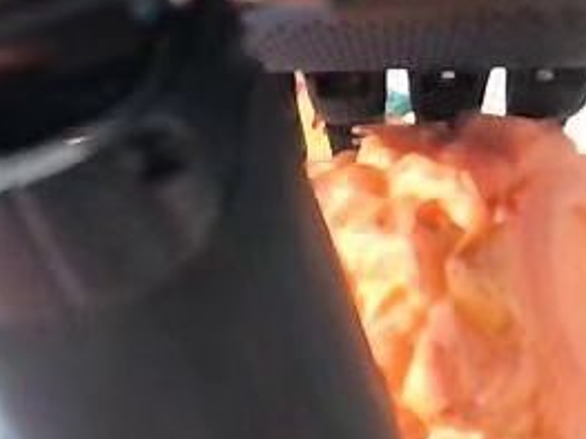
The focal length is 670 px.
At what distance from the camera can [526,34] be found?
68 millimetres

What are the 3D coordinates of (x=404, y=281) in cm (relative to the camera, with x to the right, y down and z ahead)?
(1.7, 1.0, 10.2)

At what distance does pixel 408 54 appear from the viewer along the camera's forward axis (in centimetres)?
7.4

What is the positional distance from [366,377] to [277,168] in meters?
0.024

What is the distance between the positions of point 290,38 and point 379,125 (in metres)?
0.052

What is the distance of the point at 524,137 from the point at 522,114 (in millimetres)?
12

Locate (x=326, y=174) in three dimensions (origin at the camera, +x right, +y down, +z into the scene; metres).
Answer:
(0.006, -0.008, 0.121)

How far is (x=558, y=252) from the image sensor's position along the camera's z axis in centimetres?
10.1

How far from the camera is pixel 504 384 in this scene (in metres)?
0.097

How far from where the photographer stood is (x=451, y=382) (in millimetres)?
97

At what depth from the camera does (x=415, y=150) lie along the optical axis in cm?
11.2

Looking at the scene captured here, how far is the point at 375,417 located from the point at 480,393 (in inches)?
1.46

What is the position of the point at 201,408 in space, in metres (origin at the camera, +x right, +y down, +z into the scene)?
(-0.007, 0.015, 0.055)

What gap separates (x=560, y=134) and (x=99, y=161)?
9.2cm

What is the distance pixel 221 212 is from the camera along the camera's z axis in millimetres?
51

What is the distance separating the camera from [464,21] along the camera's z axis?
0.066 metres

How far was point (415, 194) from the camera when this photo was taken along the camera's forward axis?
0.359 feet

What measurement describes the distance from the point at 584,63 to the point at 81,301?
61 mm
